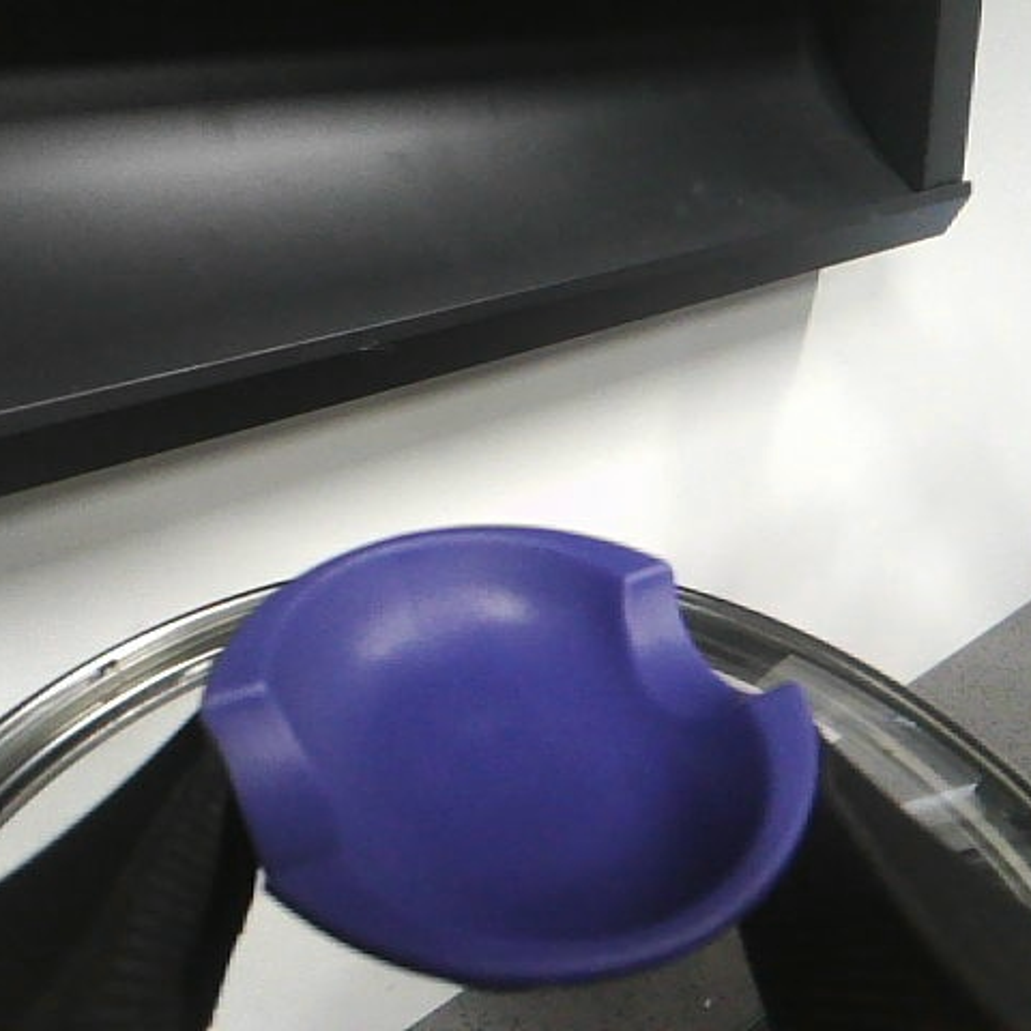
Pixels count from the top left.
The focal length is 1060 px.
Q: the blue knob, width
A: 5.7 centimetres wide.
Q: What's the range from the camera to the blue knob?
A: Depth: 11.4 centimetres.
